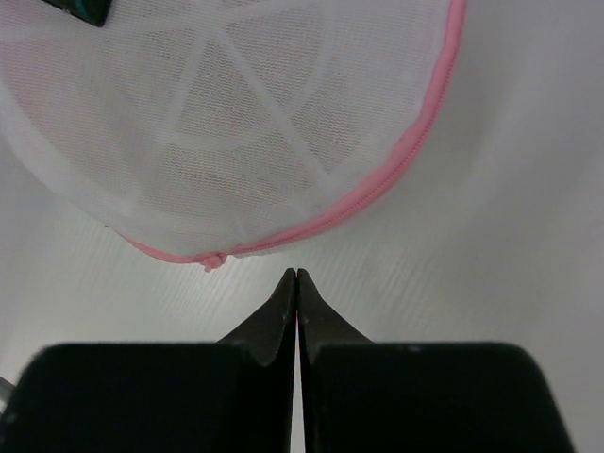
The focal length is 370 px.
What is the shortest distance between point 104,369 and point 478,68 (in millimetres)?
251

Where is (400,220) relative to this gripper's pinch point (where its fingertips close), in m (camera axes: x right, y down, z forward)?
(0.065, -0.025, 0.083)

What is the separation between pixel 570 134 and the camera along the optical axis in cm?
21.5

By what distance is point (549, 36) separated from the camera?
214 millimetres

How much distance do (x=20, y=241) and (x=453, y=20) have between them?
31.4cm

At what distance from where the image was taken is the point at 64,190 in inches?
5.12

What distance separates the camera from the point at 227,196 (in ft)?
0.421

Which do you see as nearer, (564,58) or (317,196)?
(317,196)

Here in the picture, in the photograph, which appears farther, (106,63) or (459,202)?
(459,202)

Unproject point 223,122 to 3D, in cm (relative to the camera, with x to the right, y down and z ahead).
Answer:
(-2.7, -3.7, 12.8)

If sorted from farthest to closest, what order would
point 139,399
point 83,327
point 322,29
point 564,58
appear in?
1. point 83,327
2. point 564,58
3. point 322,29
4. point 139,399

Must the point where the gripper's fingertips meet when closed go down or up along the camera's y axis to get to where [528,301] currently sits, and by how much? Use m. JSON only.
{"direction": "down", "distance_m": 0.024}

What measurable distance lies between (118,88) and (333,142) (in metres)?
0.078

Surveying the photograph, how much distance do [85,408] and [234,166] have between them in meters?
0.103

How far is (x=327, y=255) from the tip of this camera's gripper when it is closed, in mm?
93

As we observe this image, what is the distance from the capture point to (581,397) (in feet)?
0.722

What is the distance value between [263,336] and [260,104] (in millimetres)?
79

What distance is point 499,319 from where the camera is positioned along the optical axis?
0.739 ft

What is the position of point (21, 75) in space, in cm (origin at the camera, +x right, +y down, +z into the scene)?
(-9.5, -5.2, 12.4)

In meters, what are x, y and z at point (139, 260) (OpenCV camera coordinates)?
(-0.114, 0.024, 0.260)

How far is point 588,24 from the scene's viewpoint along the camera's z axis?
21.1 centimetres

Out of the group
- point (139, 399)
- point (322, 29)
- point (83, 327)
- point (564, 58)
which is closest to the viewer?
point (139, 399)

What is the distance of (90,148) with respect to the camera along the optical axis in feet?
0.423

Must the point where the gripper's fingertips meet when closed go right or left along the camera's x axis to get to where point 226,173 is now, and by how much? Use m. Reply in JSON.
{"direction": "left", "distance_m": 0.023}

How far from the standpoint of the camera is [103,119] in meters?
0.129
